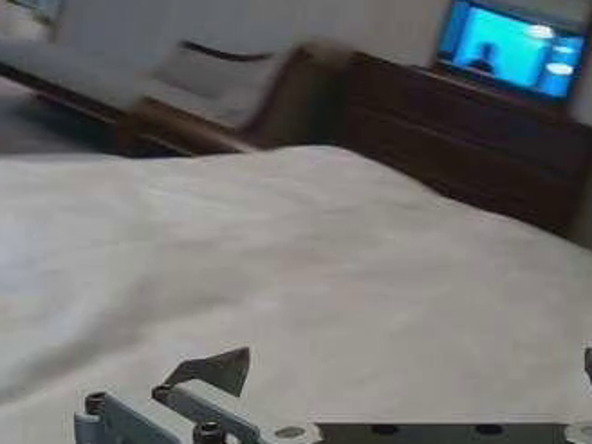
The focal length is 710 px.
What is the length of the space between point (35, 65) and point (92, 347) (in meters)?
3.362

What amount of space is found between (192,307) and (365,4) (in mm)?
3255

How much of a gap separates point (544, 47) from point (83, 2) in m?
2.666

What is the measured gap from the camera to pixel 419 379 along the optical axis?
22.00 inches

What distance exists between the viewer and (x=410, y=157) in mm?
3061

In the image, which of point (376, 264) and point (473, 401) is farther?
point (376, 264)

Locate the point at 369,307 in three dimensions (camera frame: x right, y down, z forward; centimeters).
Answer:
(7.2, 8.3, 68.4)

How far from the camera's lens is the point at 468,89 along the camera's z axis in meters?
2.919

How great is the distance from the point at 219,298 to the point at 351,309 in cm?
13.3

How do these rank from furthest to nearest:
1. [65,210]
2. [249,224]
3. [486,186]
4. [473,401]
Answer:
1. [486,186]
2. [249,224]
3. [65,210]
4. [473,401]

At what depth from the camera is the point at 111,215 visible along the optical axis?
71.9cm

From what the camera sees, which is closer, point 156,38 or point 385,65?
point 385,65

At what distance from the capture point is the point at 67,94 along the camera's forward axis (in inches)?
137.44

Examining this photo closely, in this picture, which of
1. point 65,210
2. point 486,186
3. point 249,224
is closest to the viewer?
point 65,210

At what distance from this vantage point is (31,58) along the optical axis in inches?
139.98

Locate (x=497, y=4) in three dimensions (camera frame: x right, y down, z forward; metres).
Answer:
(0.965, -1.045, 3.277)

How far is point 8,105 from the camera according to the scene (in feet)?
13.205

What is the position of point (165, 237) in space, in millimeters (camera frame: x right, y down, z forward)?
(-120, 14, 689)

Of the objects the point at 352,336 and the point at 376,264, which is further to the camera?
the point at 376,264

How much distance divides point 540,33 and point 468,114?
0.673 m

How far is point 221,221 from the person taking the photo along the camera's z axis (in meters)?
0.798

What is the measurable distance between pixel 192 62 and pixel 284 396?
3614mm

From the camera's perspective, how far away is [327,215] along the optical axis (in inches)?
37.88
